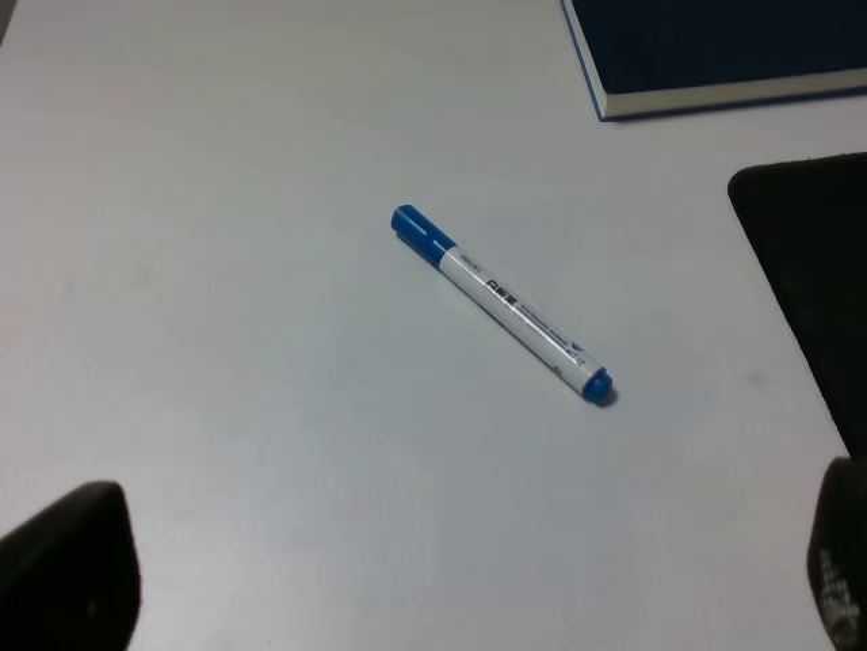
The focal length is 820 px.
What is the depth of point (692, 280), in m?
0.411
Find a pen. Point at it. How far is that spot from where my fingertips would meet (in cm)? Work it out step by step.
Where the fingertips would meet: pixel (463, 530), depth ≈ 12.4 cm
Pen: pixel (504, 305), depth ≈ 38.3 cm
Forward = object depth - fingertip depth = 38.3 - 12.4 = 25.9 cm
Right of the fingertips ≈ 2.6 cm
Down from the fingertips ≈ -4.2 cm
Distance = sqrt(forward^2 + right^2 + down^2) = sqrt(25.9^2 + 2.6^2 + (-4.2)^2) = 26.4 cm
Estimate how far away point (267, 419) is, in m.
0.364
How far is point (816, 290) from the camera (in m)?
0.406
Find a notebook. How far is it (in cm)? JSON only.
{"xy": [718, 56], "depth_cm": 47.9}
